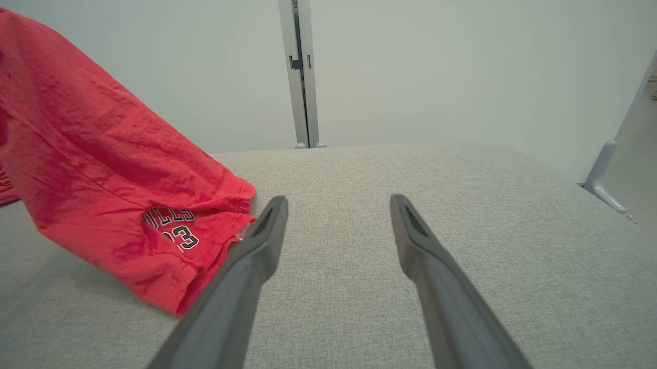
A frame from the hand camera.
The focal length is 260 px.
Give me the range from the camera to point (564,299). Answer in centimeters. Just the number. 21.2
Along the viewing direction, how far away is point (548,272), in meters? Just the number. 0.234
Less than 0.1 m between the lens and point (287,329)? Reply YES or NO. NO
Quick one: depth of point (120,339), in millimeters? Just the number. 201
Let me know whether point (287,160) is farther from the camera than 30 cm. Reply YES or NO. YES
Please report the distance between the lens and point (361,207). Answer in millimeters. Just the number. 320
